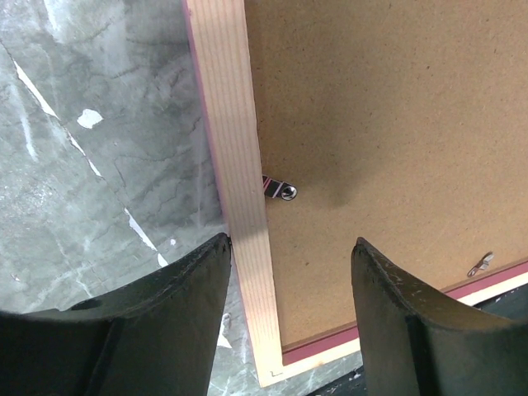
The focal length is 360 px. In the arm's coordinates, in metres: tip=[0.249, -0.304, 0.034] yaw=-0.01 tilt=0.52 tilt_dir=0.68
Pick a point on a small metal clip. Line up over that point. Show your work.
Small metal clip: at (280, 189)
Going straight down, the gripper lands at: (280, 224)
Offset right in the image ≈ 0.001 m
Offset up in the image ≈ 0.018 m
Image right, in the arm's axes = (cos(yaw), sin(yaw)) = (cos(-0.01), sin(-0.01)) = (1.000, -0.010)
Image up, in the arm's axes = (-sin(yaw), cos(yaw)) = (0.010, 1.000)
Move = offset right · image right + offset up · image up = 0.001 · (1.000, -0.010) + 0.018 · (0.010, 1.000) = (0.001, 0.018) m
Goal = tip + move = (0.249, -0.304) + (0.001, 0.018) = (0.250, -0.286) m
Distance to move = √(0.001² + 0.018²) = 0.018 m
Lined up before moving (within 0.02 m)? 0.018 < 0.02, so yes
